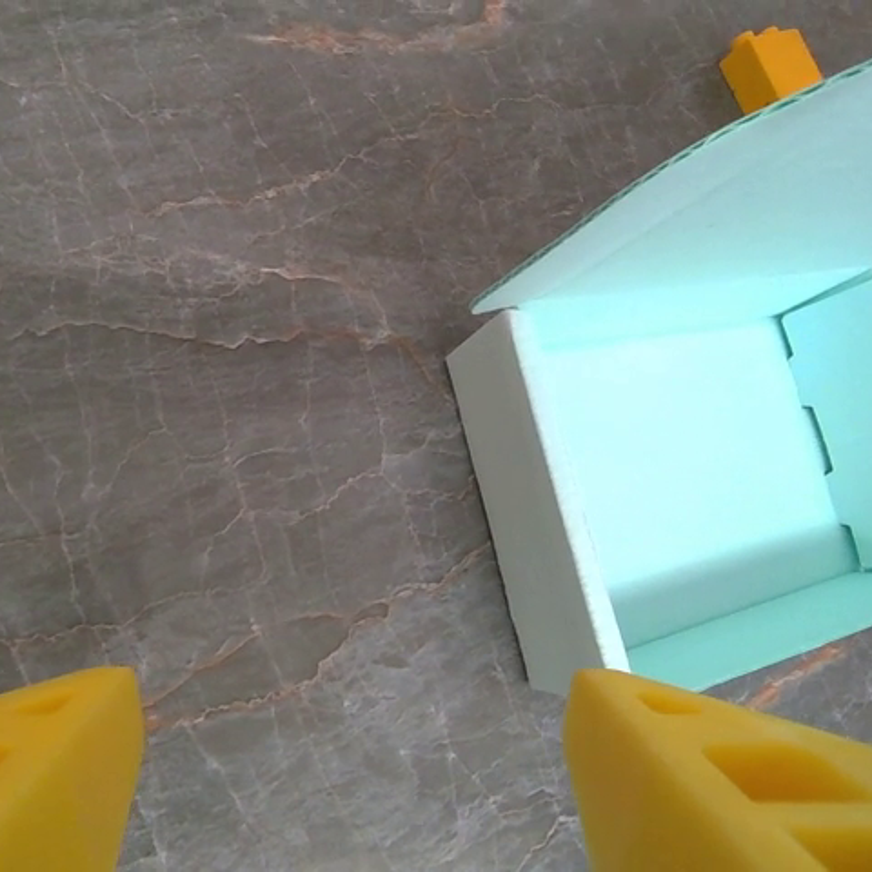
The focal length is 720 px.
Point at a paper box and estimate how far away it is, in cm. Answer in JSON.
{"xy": [678, 473], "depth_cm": 23.9}
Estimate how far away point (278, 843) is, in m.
0.175
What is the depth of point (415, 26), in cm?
24.6
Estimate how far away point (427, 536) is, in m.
0.206
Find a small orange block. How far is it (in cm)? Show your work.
Location: (771, 68)
Edge pixels: (727, 84), (805, 45)
Span in pixels = √((805 − 727)² + (84 − 45)²) = 87 px
Actual span ≈ 3.4 cm
Distance from the camera = focal length × actual span ÷ span in pixels = 720 × 3.4 ÷ 87 = 28.1 cm
